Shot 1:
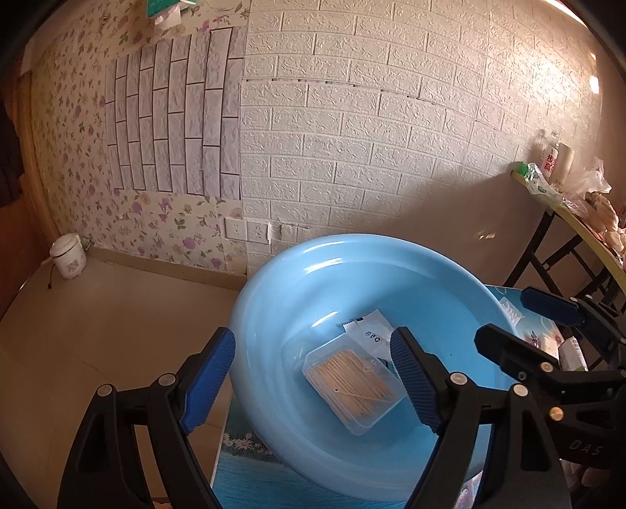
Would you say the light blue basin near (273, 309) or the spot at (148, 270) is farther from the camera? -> The spot at (148, 270)
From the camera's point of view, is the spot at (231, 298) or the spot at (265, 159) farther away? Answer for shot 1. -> The spot at (231, 298)
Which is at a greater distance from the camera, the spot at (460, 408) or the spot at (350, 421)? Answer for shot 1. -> The spot at (350, 421)
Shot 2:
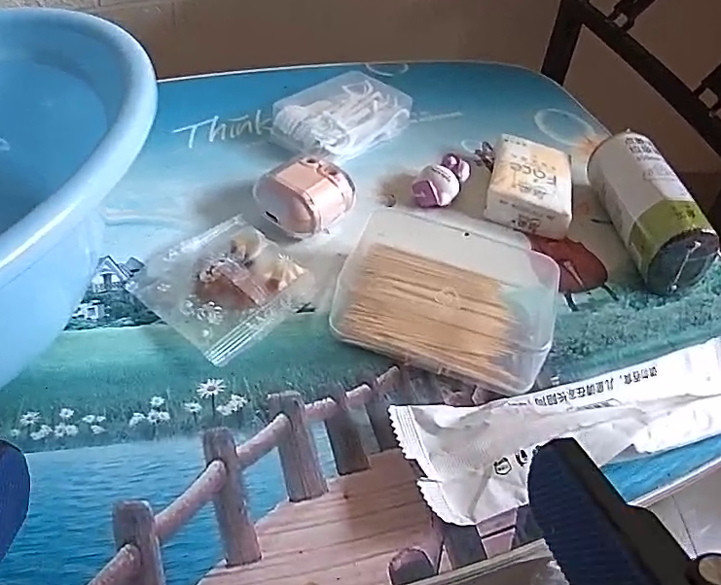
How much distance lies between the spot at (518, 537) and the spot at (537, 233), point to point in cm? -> 17.3 cm
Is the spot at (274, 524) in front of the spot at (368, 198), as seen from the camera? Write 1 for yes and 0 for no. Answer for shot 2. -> 1
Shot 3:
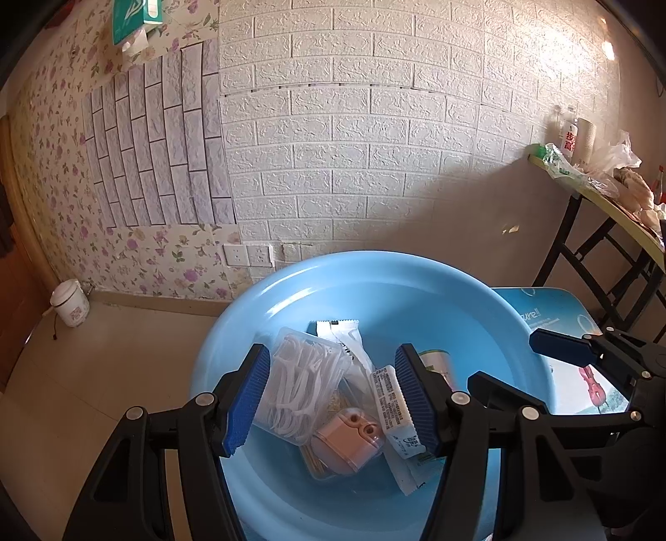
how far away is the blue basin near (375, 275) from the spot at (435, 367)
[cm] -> 10.6 cm
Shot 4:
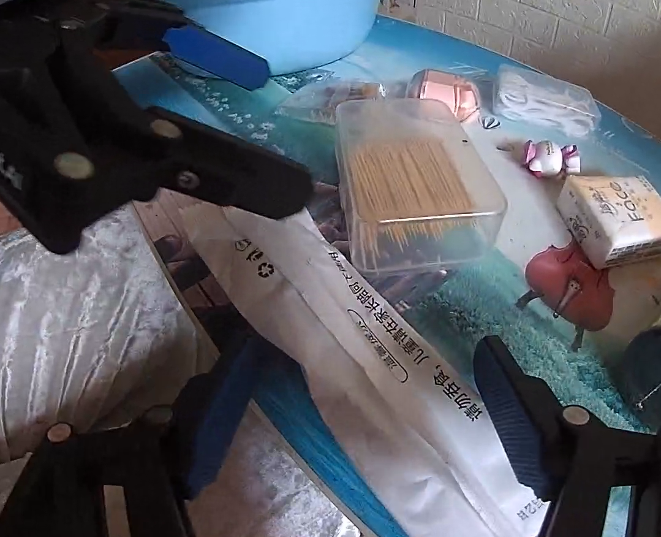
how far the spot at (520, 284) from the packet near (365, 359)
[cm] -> 7.8 cm
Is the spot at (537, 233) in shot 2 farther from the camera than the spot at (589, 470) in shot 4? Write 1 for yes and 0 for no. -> 1
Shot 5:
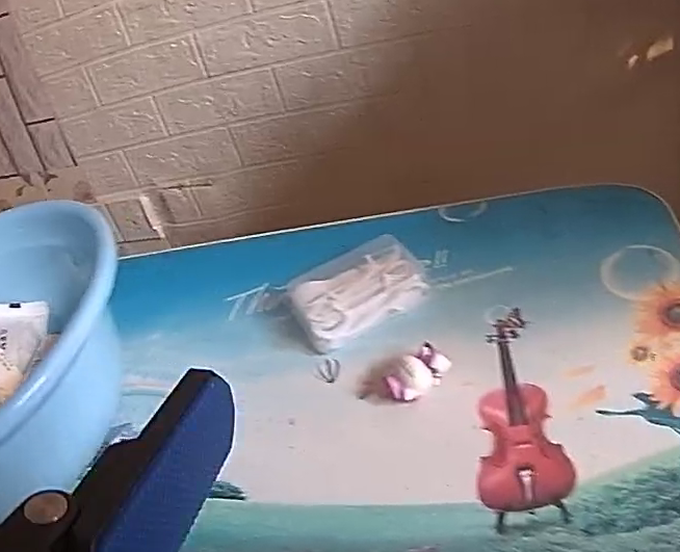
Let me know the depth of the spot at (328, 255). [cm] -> 45.9 cm
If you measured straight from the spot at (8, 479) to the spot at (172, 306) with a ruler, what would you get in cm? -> 19.7 cm
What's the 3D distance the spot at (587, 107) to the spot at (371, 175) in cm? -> 32.8 cm
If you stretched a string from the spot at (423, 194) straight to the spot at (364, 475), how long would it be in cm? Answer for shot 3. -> 69.2 cm
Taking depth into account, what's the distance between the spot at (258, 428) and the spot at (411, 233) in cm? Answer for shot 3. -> 71.2 cm
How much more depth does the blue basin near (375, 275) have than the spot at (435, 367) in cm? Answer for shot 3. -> 5.4 cm
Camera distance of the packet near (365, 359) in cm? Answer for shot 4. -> 11.4 cm
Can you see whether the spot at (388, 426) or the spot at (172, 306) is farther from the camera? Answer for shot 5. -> The spot at (172, 306)
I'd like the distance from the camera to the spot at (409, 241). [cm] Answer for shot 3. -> 77.0 cm
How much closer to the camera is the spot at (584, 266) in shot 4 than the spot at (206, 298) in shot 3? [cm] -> 85.0 cm
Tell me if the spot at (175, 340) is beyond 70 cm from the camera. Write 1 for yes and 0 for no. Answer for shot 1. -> 1
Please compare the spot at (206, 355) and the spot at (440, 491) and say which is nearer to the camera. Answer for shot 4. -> The spot at (440, 491)
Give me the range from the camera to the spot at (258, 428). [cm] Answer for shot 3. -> 15.8 cm
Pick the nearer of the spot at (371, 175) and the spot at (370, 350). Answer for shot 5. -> The spot at (370, 350)
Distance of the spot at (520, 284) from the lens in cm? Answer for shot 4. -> 14.4 cm
